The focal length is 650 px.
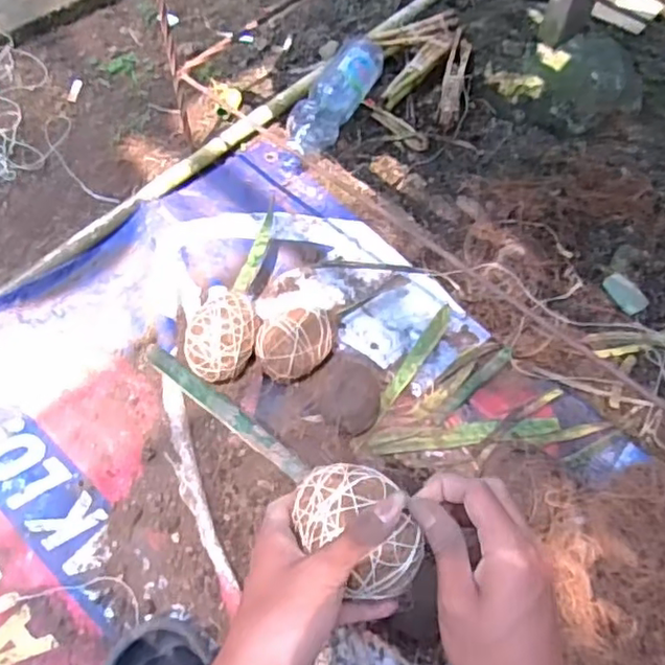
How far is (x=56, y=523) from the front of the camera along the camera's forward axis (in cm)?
62.4

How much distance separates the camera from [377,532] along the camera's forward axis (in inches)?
13.78

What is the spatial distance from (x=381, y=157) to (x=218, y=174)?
8.83 inches

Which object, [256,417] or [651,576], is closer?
[651,576]

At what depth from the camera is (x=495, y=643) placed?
0.32m

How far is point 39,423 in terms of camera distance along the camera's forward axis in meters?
0.67

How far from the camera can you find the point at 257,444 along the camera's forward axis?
43.3cm

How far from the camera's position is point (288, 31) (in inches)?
40.62

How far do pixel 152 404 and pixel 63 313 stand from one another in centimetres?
15.7

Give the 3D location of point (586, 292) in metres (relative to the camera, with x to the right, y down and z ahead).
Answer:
(0.308, -0.049, 0.792)

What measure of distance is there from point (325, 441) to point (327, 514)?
0.827 ft

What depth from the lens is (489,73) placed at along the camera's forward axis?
95.7 cm

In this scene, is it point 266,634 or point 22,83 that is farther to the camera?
point 22,83

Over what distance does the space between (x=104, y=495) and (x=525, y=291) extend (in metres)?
0.52

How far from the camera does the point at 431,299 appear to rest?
0.78 metres

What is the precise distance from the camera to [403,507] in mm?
360

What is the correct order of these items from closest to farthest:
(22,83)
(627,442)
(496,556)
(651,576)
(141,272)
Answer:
1. (496,556)
2. (651,576)
3. (627,442)
4. (141,272)
5. (22,83)

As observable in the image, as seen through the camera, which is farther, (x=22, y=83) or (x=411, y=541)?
(x=22, y=83)

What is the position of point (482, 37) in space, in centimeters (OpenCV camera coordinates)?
(22.3, -43.9, 96.9)

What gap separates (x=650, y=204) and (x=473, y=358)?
0.36 meters

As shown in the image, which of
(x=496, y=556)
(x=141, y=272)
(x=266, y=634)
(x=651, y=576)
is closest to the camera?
(x=266, y=634)

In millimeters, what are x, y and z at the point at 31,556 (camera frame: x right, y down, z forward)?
(-280, 209, 607)

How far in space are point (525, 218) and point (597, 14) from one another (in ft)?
1.58
